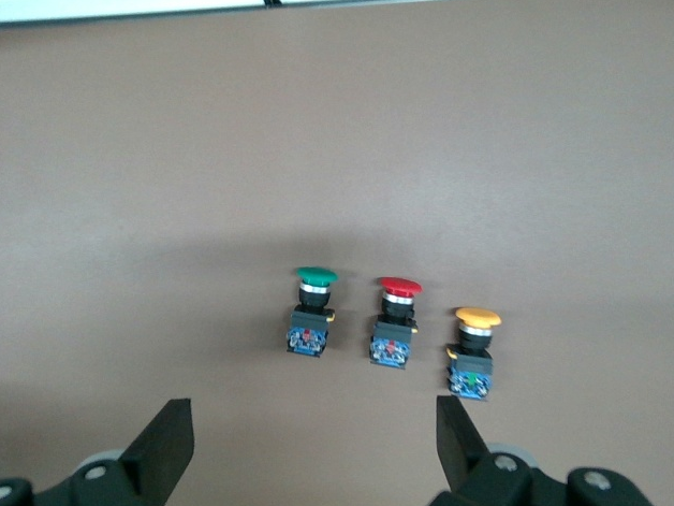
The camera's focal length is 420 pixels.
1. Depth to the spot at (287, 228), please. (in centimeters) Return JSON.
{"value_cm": 40.3}
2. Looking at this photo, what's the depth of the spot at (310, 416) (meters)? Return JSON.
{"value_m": 0.411}
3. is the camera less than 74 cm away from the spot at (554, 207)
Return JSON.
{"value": true}
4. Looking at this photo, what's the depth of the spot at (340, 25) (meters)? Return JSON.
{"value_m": 0.386}
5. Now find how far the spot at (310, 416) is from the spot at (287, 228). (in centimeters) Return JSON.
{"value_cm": 18.7}
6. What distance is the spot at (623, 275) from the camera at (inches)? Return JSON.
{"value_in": 14.8}
